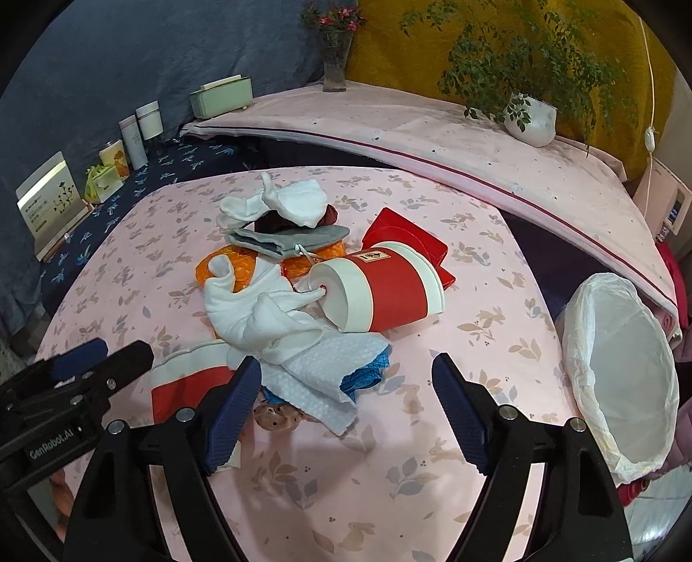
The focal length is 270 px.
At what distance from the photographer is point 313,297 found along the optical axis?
172 mm

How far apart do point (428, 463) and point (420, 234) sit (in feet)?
0.59

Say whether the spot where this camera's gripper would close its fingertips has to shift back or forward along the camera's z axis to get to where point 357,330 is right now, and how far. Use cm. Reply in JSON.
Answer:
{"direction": "forward", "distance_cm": 4.0}

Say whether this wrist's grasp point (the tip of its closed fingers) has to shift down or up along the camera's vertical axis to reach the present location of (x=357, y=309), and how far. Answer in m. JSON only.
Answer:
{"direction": "up", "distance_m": 0.025}

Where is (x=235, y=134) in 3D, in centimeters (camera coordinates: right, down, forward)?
(-29.2, -40.9, 56.9)

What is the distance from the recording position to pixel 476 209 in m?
0.34

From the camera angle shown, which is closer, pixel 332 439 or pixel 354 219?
pixel 332 439

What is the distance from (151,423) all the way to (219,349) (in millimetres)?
103

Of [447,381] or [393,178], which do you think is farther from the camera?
[393,178]

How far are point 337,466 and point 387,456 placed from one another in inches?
1.33

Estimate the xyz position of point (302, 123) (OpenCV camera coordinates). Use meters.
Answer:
(-0.093, -0.343, 0.469)

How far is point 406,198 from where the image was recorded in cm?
34.7

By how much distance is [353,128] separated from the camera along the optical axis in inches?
16.98

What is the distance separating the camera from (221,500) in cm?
12.6

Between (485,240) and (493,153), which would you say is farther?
(493,153)

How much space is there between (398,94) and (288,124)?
59.6 cm

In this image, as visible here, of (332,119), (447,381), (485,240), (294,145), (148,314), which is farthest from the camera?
(294,145)

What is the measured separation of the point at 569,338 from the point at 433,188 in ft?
0.93

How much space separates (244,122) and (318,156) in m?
0.26

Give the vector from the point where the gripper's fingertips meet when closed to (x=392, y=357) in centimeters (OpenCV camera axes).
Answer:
(3.4, 1.5, 7.1)

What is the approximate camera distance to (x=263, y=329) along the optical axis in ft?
0.45

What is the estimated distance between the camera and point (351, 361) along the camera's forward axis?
0.15 m

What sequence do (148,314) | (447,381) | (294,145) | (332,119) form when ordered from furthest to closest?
(294,145) > (332,119) > (148,314) > (447,381)

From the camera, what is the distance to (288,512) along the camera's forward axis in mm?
126

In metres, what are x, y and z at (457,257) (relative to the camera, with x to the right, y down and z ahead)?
(0.118, -0.037, 0.271)

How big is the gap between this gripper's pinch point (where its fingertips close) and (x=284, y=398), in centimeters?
5.1

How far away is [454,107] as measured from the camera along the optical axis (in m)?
0.71
